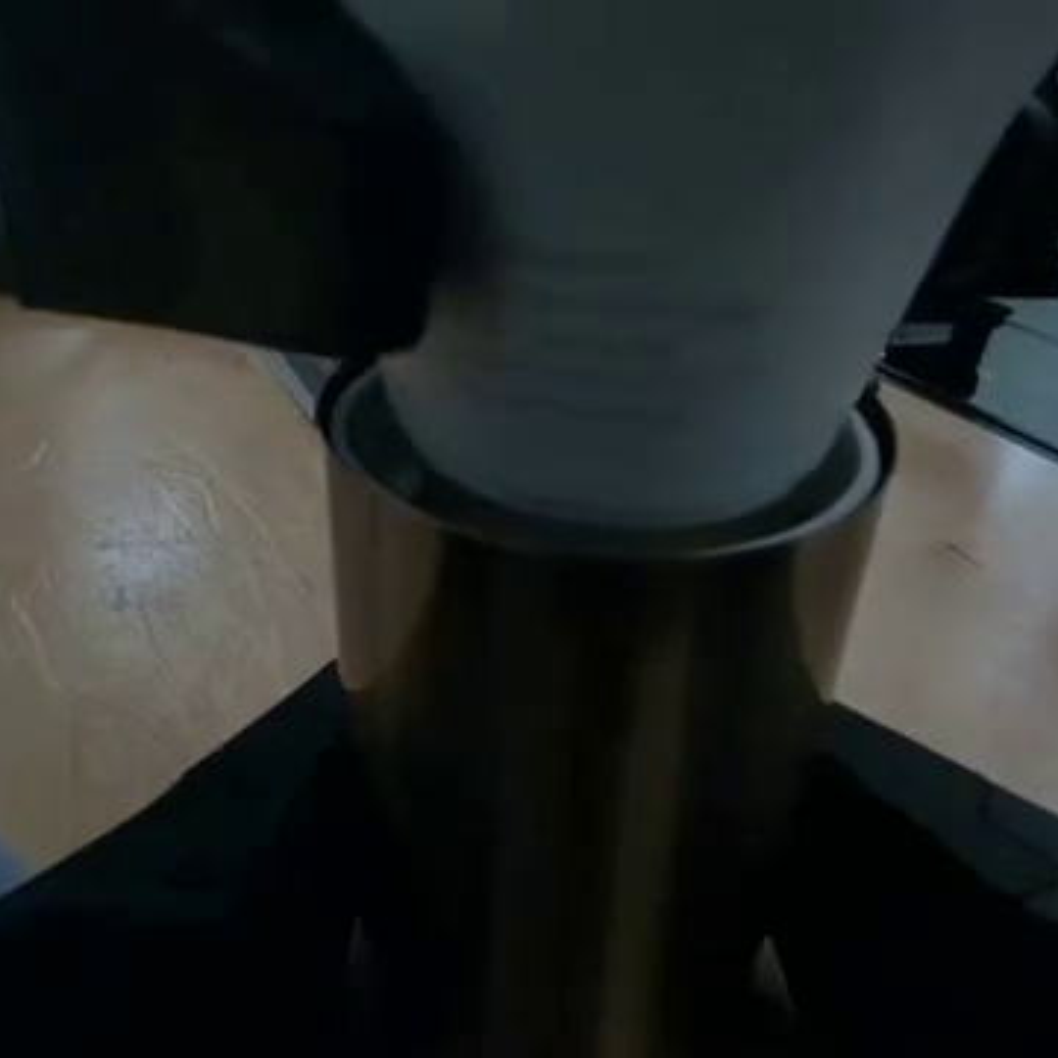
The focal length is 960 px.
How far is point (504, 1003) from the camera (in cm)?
7.9
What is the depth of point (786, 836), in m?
0.079
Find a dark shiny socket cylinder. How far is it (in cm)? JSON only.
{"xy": [592, 665], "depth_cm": 6.3}
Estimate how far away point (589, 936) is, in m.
0.074
